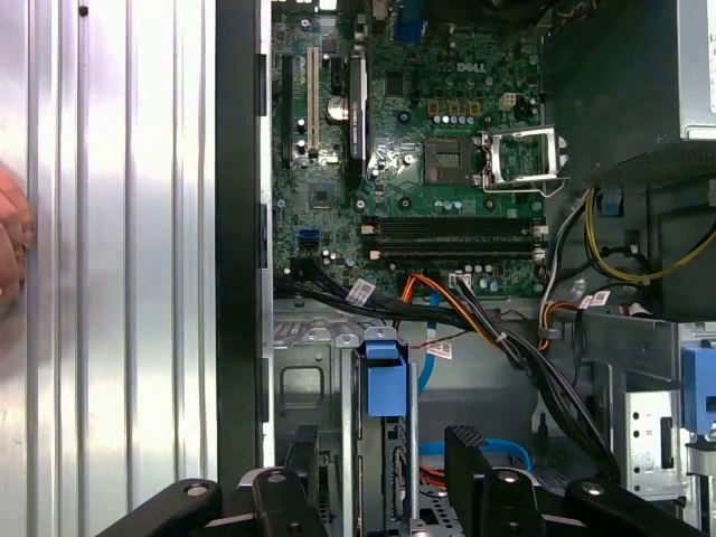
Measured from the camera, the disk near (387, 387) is 23.6 cm away.
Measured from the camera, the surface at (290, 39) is 37.7 cm away.
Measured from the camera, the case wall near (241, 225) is 21.5 cm away.
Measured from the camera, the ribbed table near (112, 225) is 37.8 cm away.
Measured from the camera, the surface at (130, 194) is 38.0 cm away.
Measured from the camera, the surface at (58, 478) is 37.0 cm away.
